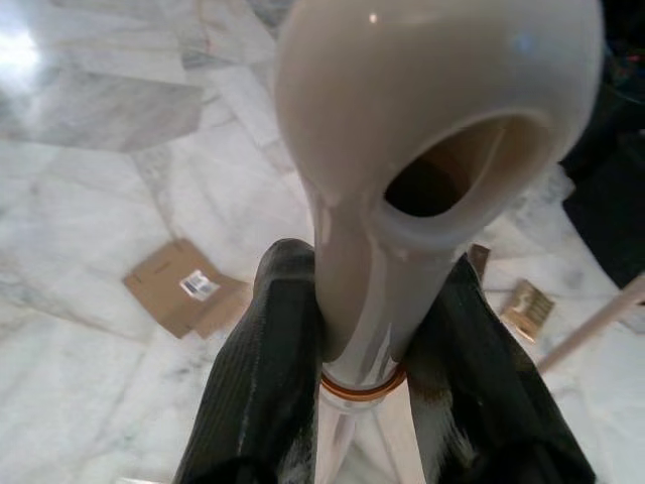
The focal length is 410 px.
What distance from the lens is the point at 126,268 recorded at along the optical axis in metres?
0.886

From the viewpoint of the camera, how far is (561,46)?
0.063 metres

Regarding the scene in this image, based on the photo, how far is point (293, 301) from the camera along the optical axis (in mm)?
71

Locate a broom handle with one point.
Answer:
(403, 151)

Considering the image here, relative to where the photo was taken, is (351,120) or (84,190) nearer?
(351,120)

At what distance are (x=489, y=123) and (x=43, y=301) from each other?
97.9cm

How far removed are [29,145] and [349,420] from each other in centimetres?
121.2

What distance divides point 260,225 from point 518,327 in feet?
2.097

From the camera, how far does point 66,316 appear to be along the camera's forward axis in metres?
0.821

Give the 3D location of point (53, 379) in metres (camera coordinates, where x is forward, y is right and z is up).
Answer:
(0.759, -0.505, -0.257)

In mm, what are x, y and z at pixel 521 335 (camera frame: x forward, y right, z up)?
(924, 437, -213)

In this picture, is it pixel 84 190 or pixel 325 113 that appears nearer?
pixel 325 113

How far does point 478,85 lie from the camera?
0.201 ft

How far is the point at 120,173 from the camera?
3.323ft

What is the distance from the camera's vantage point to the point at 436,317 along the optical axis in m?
0.070

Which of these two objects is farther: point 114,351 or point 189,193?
point 189,193

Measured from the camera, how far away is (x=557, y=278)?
1040mm

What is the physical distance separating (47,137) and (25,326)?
1.660 feet
